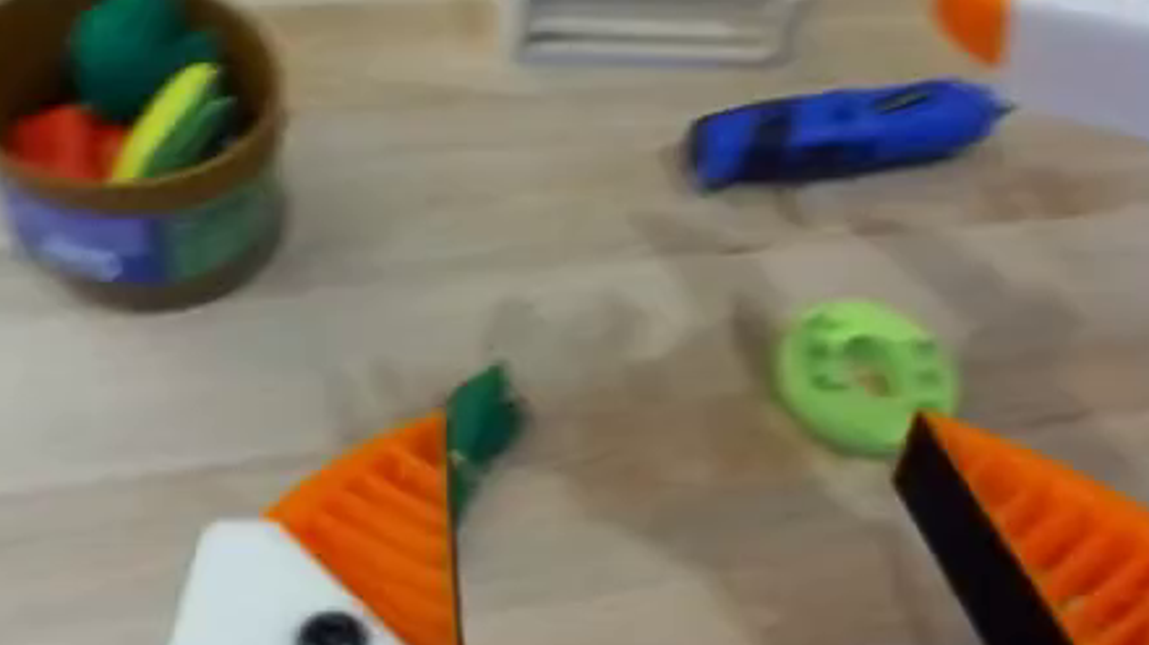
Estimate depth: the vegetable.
16.9 inches

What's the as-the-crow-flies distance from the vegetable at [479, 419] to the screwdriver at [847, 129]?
11.7 inches

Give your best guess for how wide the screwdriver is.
2.0 inches

